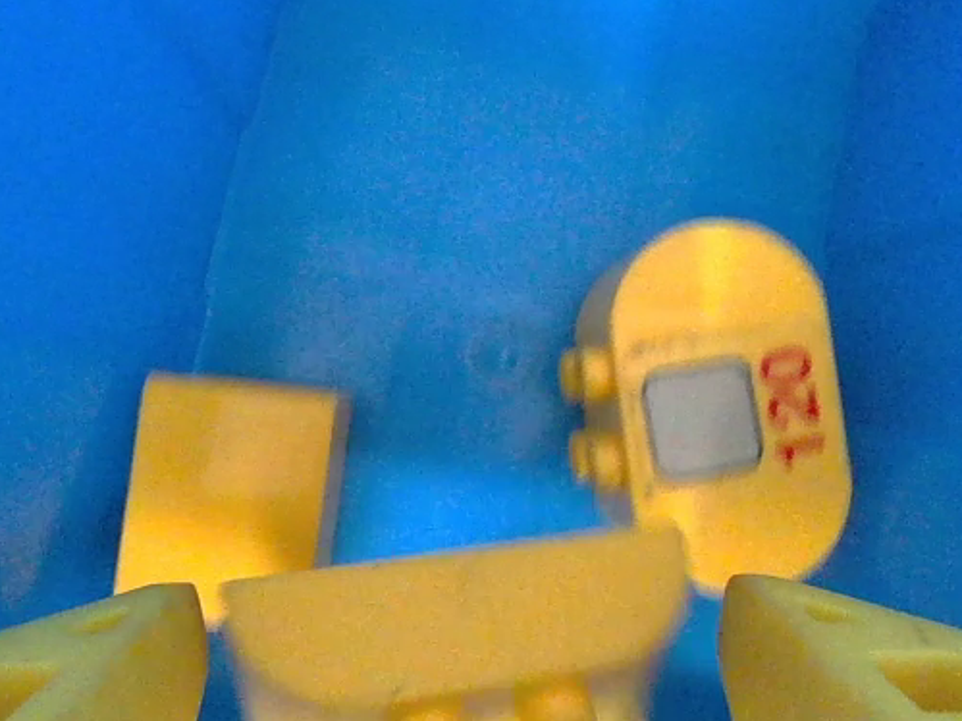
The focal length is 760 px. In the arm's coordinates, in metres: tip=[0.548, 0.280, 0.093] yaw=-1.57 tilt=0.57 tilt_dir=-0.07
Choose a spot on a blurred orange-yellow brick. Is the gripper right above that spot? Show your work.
Blurred orange-yellow brick: at (454, 631)
Where the gripper would land: (464, 617)
Error right in the image ≈ -0.002 m
Error up in the image ≈ 0.004 m
Image right, in the arm's axes = (cos(yaw), sin(yaw)) = (cos(-1.57), sin(-1.57)) = (0.001, -1.000)
Image up, in the arm's axes = (-sin(yaw), cos(yaw)) = (1.000, 0.001)
Move = error right × image right + error up × image up = -0.002 × (0.001, -1.000) + 0.004 × (1.000, 0.001) = (0.004, 0.002) m
Goal = tip + move = (0.548, 0.280) + (0.004, 0.002) = (0.552, 0.282) m
Length of the move = √(0.004² + 0.002²) = 0.004 m
Lined up (within 0.02 m)? 0.004 < 0.02, so yes
